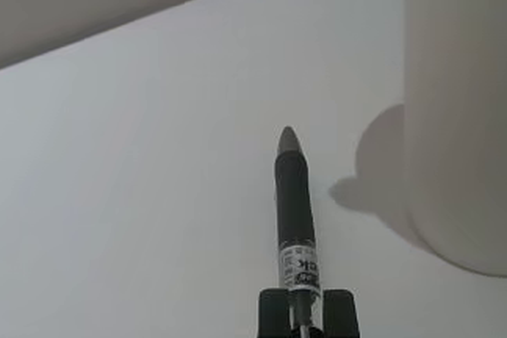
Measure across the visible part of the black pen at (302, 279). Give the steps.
True size: about 1.1 cm
Edges: (280, 281), (319, 279)
Size in pixels = sqrt((319 - 280)^2 + (281 - 279)^2) = 39 px
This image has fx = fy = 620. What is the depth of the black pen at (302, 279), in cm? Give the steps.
Distance from the camera = focal length * true size / size in pixels = 620 * 1.1 / 39 = 17.5 cm
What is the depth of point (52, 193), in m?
0.24
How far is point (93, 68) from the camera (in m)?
0.29
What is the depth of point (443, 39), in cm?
14.5
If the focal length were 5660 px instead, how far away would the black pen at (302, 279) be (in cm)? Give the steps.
Distance from the camera = focal length * true size / size in pixels = 5660 * 1.1 / 39 = 159.6 cm
